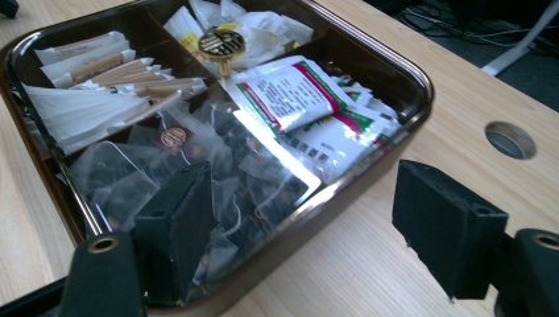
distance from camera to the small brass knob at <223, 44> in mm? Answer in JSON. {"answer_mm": 213}
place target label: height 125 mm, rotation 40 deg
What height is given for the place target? 125 mm
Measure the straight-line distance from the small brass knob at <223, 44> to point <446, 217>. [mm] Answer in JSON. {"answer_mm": 191}
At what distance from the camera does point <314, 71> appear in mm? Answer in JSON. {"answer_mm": 232}
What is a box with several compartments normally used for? It is used to store small items and keep them sorted.
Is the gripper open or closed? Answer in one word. Open
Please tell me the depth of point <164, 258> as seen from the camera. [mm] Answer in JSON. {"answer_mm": 66}
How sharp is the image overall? Slightly soft and grainy
